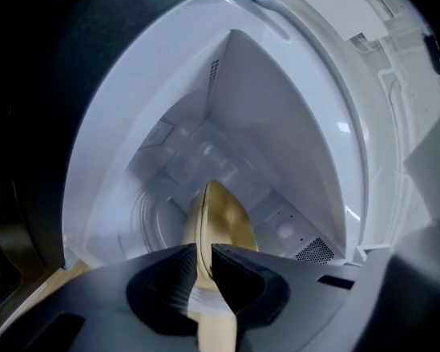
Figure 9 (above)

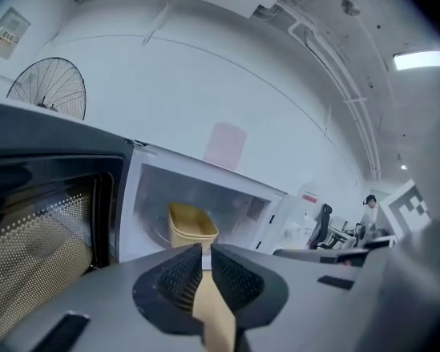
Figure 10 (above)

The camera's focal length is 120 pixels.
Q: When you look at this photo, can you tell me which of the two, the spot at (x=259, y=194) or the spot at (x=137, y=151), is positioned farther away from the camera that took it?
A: spot at (x=259, y=194)
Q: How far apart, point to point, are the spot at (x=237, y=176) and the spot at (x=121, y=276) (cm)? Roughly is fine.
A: 22
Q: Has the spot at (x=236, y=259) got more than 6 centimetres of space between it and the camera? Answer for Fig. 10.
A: yep
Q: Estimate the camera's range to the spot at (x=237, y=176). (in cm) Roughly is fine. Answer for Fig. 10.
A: 23
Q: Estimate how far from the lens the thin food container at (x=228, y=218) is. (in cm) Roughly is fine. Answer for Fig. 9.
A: 19
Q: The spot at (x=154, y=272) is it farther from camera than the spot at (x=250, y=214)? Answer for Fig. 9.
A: nope
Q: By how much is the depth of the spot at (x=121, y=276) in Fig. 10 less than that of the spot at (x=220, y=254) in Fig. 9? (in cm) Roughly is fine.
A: 5
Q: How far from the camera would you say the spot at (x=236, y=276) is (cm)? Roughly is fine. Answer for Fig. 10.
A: 7
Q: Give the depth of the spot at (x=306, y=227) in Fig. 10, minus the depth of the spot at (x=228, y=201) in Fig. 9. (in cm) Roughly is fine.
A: 116
